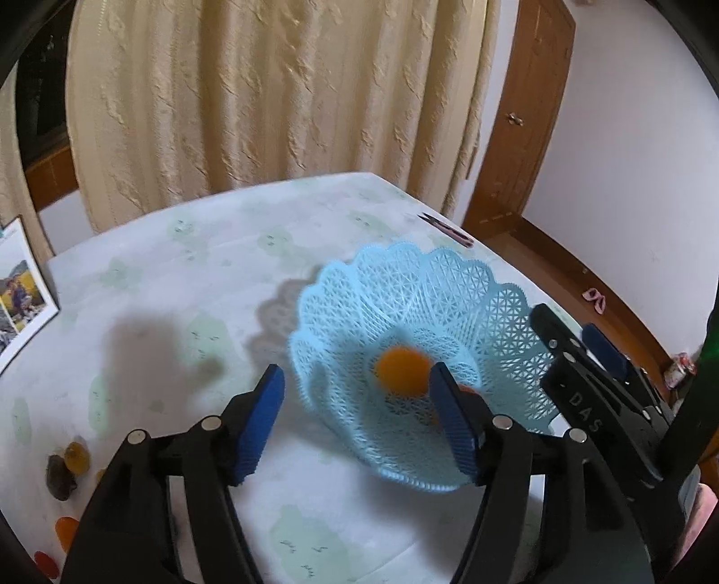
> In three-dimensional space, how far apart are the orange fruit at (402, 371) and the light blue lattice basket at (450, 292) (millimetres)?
106 mm
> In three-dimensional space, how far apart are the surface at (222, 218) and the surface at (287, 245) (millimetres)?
122 mm
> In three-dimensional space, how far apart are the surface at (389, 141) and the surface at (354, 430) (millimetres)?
810 mm
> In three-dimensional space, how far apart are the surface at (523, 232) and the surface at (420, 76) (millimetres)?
2042 mm
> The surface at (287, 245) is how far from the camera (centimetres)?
32.7 cm
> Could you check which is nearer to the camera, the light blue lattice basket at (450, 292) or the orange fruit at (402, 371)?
the orange fruit
